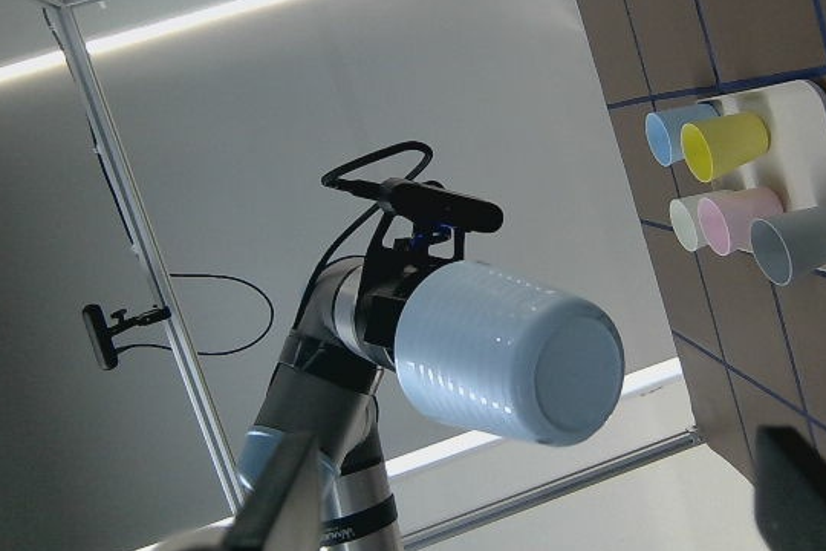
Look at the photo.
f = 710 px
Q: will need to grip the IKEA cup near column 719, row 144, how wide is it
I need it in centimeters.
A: 6.4 cm
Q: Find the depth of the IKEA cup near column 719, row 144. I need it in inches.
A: 33.3 in
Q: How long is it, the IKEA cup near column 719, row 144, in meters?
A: 0.099 m
